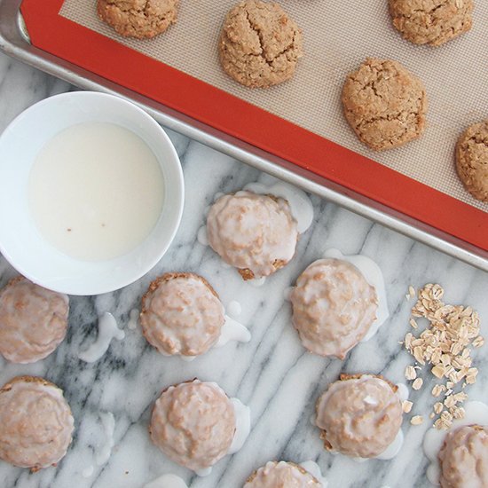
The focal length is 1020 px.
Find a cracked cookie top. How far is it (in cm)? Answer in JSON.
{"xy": [384, 104], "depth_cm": 61.3}
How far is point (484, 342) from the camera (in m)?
0.649
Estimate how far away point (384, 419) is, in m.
0.628
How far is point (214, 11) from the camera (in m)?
0.620
